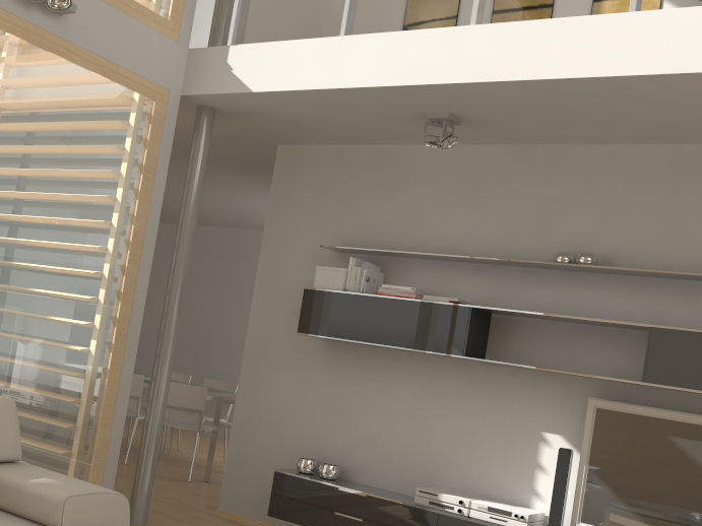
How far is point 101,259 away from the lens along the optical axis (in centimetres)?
519

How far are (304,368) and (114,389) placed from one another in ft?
4.47

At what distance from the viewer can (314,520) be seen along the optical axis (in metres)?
5.53

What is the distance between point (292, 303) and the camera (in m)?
6.29

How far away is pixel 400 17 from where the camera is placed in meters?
6.23

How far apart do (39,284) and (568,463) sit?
305 cm

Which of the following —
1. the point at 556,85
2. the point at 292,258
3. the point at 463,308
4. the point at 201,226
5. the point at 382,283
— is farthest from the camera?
the point at 201,226

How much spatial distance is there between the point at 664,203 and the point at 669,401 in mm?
1092

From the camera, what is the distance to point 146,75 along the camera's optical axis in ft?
17.7

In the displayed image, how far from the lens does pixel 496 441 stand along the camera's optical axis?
5328mm

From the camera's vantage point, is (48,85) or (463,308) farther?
(463,308)

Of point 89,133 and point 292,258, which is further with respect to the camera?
point 292,258

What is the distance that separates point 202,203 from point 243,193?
48.4 inches

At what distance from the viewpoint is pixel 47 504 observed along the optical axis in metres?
3.31

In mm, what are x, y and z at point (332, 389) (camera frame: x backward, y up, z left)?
(-5986, -846, 123)

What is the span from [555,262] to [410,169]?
1.24 meters

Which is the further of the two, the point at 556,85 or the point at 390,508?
the point at 390,508

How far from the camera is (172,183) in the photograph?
8962mm

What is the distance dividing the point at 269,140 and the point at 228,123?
42 centimetres

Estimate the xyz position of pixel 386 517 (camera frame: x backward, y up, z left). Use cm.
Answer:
(-528, -151, -21)

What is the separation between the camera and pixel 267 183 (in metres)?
8.17

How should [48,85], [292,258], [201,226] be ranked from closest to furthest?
[48,85] < [292,258] < [201,226]

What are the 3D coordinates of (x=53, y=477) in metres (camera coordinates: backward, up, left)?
(-3.53, -0.86, 1.19)
